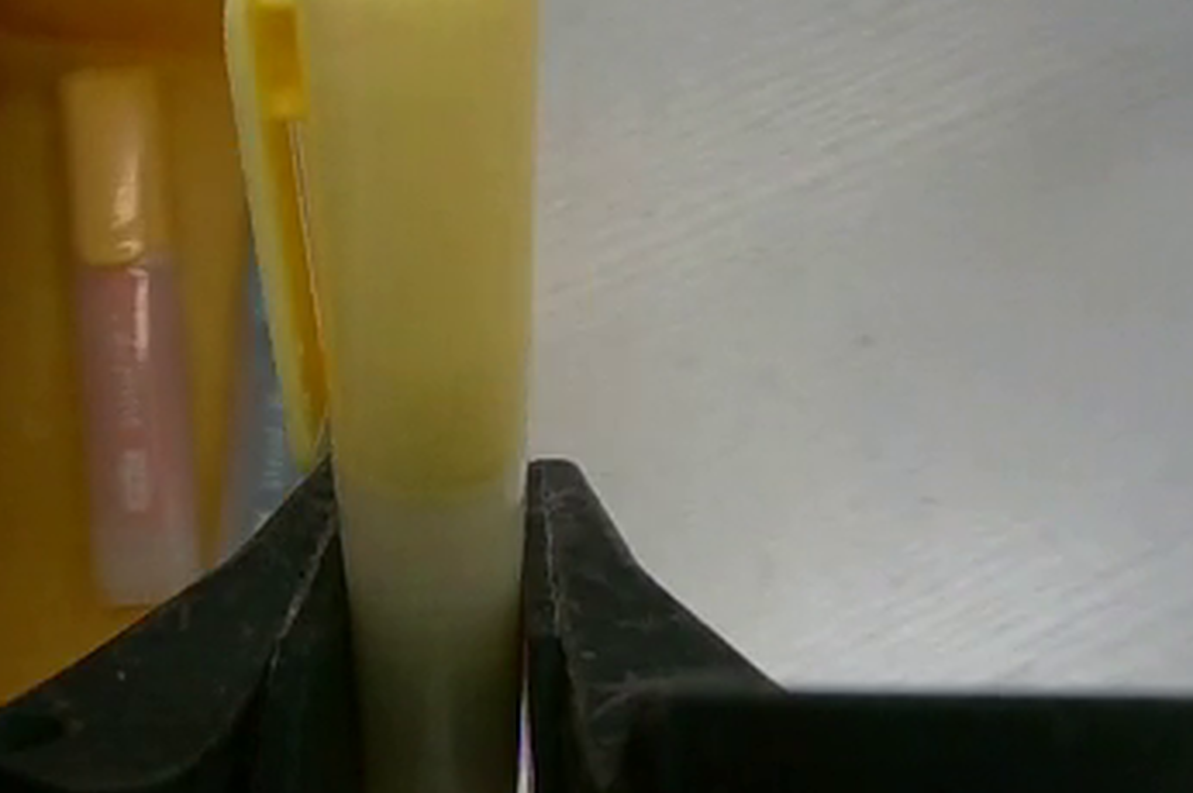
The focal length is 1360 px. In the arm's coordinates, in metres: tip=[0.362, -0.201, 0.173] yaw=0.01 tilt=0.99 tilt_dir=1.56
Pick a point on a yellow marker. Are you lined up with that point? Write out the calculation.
Yellow marker: at (381, 43)
Spot straight below the gripper: (456, 485)
Offset right in the image ≈ -0.002 m
Offset up in the image ≈ 0.024 m
Image right, in the arm's axes = (cos(yaw), sin(yaw)) = (cos(0.01), sin(0.01)) = (1.000, 0.010)
Image up, in the arm's axes = (-sin(yaw), cos(yaw)) = (-0.010, 1.000)
Move = offset right × image right + offset up × image up = -0.002 × (1.000, 0.010) + 0.024 × (-0.010, 1.000) = (-0.002, 0.024) m
Goal = tip + move = (0.362, -0.201) + (-0.002, 0.024) = (0.360, -0.177) m
Distance to move = √((-0.002)² + 0.024²) = 0.024 m
Lined up (within 0.02 m)? 0.024 ≥ 0.02, so no
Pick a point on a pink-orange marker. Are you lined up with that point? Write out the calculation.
Pink-orange marker: at (143, 512)
Spot straight below the gripper: (456, 485)
Offset right in the image ≈ -0.069 m
Offset up in the image ≈ -0.006 m
Image right, in the arm's axes = (cos(yaw), sin(yaw)) = (cos(0.01), sin(0.01)) = (1.000, 0.010)
Image up, in the arm's axes = (-sin(yaw), cos(yaw)) = (-0.010, 1.000)
Move = offset right × image right + offset up × image up = -0.069 × (1.000, 0.010) + (-0.006) × (-0.010, 1.000) = (-0.069, -0.007) m
Goal = tip + move = (0.362, -0.201) + (-0.069, -0.007) = (0.293, -0.208) m
Distance to move = √((-0.069)² + (-0.007)²) = 0.069 m
Lined up (within 0.02 m)? 0.069 ≥ 0.02, so no
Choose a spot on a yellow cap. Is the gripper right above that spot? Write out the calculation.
Yellow cap: at (112, 122)
Spot straight below the gripper: (456, 485)
Offset right in the image ≈ -0.076 m
Offset up in the image ≈ 0.076 m
Image right, in the arm's axes = (cos(yaw), sin(yaw)) = (cos(0.01), sin(0.01)) = (1.000, 0.010)
Image up, in the arm's axes = (-sin(yaw), cos(yaw)) = (-0.010, 1.000)
Move = offset right × image right + offset up × image up = -0.076 × (1.000, 0.010) + 0.076 × (-0.010, 1.000) = (-0.077, 0.075) m
Goal = tip + move = (0.362, -0.201) + (-0.077, 0.075) = (0.285, -0.126) m
Distance to move = √((-0.077)² + 0.075²) = 0.107 m
Lined up (within 0.02 m)? 0.107 ≥ 0.02, so no
